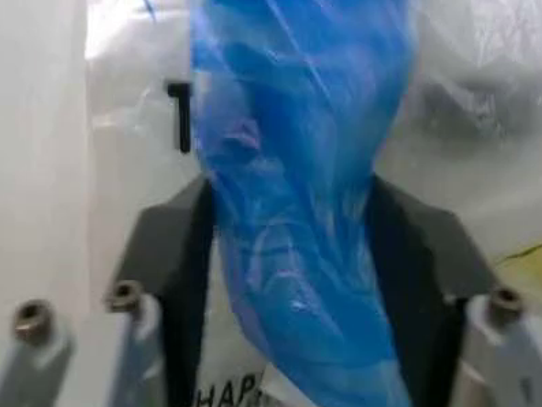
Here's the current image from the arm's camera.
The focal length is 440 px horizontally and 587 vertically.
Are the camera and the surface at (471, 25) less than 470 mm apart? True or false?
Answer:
true
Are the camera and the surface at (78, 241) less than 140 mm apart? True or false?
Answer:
false
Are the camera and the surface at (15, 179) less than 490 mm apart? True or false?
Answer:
true
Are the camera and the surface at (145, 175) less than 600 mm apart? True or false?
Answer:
true
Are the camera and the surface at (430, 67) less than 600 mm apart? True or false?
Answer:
true
